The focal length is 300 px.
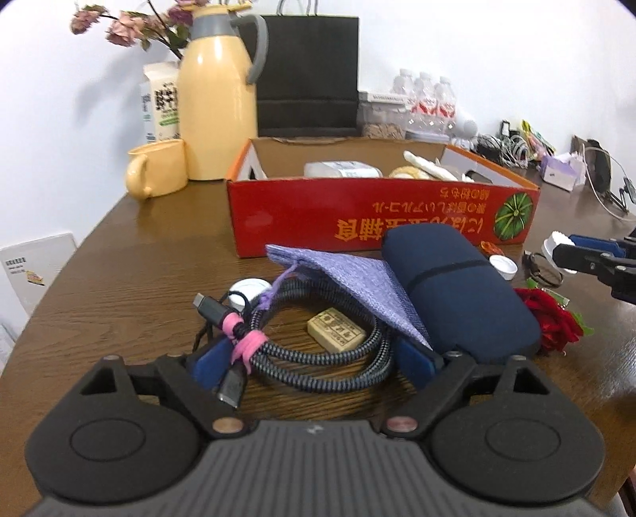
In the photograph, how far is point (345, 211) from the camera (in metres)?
0.24

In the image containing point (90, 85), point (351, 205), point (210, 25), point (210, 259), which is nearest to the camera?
point (351, 205)

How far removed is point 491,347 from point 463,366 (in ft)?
0.20

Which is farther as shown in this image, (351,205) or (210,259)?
(210,259)

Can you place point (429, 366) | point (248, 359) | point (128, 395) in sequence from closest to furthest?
point (128, 395) < point (429, 366) < point (248, 359)

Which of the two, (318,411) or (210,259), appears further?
(210,259)

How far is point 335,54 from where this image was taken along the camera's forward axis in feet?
1.67

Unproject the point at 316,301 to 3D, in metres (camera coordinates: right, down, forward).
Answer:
(0.001, 0.025, 0.212)

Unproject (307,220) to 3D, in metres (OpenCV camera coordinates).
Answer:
(-0.007, -0.037, 0.246)

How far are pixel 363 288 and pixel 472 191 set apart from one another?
0.542 feet

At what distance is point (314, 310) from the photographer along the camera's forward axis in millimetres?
204

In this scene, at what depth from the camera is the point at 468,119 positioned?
2.261ft

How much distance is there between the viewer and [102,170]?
61.4 cm

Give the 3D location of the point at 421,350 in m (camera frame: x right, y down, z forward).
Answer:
(0.047, 0.037, 0.122)

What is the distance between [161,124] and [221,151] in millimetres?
157

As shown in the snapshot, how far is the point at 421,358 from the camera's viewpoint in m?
0.12

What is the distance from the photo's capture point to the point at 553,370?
0.15m

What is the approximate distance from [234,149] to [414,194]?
330 millimetres

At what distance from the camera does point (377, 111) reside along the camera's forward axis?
0.58 metres

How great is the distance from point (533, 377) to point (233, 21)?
554 mm

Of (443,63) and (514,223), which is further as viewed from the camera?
(443,63)

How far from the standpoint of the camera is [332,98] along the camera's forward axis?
0.56 m

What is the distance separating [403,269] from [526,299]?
9.1 centimetres
